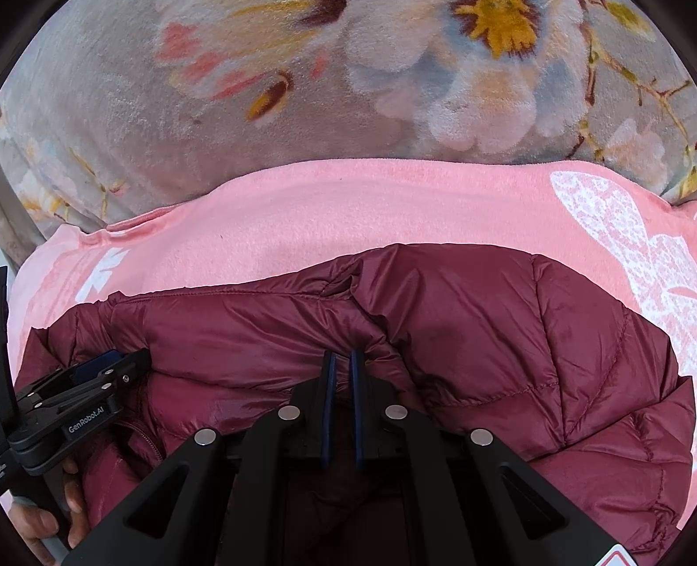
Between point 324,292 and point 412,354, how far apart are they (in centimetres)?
5.0

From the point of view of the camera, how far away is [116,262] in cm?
25.8

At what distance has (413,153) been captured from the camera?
0.23 meters

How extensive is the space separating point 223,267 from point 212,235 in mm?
44

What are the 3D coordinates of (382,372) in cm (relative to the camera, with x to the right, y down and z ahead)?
(1.4, 3.6, 10.5)

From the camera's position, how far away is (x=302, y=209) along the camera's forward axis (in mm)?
187

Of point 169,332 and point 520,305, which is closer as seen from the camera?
point 520,305

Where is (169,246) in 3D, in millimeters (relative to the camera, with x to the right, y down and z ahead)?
(-169, -36, 215)

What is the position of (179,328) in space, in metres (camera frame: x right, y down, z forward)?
(-0.097, 0.025, 0.133)

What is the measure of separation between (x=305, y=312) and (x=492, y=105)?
216 mm

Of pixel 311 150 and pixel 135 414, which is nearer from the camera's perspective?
pixel 135 414

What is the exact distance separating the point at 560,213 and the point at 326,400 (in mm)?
210

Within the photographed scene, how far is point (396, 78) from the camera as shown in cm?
16.3

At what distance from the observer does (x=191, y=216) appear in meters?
0.24

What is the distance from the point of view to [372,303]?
113 mm

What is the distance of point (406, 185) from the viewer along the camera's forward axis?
19.6 cm

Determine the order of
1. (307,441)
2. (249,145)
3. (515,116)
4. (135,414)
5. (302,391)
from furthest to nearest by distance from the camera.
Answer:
(249,145) → (515,116) → (135,414) → (302,391) → (307,441)

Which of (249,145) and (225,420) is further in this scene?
(249,145)

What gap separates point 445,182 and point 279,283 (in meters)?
0.15

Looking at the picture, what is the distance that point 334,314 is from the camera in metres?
0.12

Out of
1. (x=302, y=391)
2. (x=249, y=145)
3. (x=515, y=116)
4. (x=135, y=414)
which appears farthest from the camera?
(x=249, y=145)

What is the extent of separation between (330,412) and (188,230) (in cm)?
22.0

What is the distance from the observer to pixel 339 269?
12.5 centimetres
